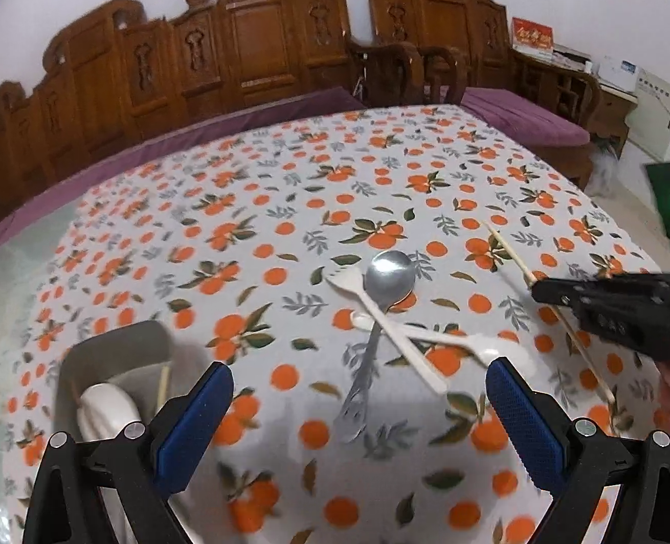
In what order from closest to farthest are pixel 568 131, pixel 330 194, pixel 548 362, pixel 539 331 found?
pixel 548 362 → pixel 539 331 → pixel 330 194 → pixel 568 131

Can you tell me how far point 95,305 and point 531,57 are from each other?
1.66 meters

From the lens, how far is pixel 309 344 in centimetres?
24.0

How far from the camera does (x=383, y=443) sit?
0.597 feet

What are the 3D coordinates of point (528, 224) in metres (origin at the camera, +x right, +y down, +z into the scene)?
(0.225, -0.056, 0.316)

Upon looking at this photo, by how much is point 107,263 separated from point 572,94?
59.13 inches

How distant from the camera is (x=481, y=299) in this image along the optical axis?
25.2 cm

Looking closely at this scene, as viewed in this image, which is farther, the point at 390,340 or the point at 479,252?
the point at 479,252

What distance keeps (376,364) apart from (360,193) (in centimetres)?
22.6

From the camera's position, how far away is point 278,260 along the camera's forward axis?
306 millimetres

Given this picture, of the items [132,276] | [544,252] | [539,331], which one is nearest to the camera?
[539,331]

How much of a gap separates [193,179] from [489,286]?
442 millimetres

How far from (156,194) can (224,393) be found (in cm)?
44.6

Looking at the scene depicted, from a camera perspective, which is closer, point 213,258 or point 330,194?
point 213,258

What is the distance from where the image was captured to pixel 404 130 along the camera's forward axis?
51.4 centimetres

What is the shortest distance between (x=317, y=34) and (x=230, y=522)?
1.34m

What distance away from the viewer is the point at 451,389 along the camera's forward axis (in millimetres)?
202

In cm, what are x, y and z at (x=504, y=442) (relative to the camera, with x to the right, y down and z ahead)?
(11.3, 11.6, 16.8)

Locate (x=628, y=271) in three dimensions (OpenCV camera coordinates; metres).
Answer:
(0.348, -0.002, 0.252)

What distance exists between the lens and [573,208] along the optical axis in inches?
13.22

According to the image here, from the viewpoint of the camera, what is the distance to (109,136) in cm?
94.4

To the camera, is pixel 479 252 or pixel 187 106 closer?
pixel 479 252

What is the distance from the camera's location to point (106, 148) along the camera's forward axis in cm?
96.1
